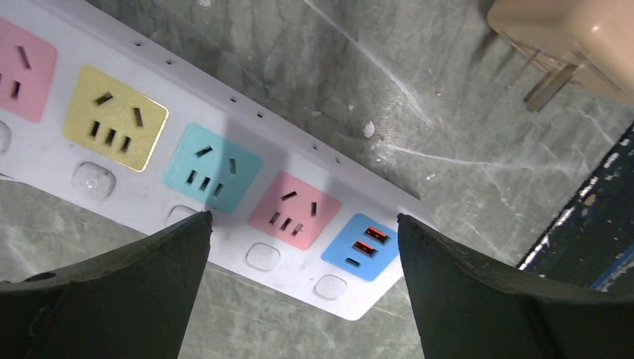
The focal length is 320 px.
<question>From the fingertips, how far forward (along the gripper axis) is the power strip, in centimeters? Just the number.</question>
<answer>1.5</answer>
<question>lateral offset of the power strip from the gripper fingers, in centimeters? Just the number. Count right as positive.</question>
<answer>-6.9</answer>
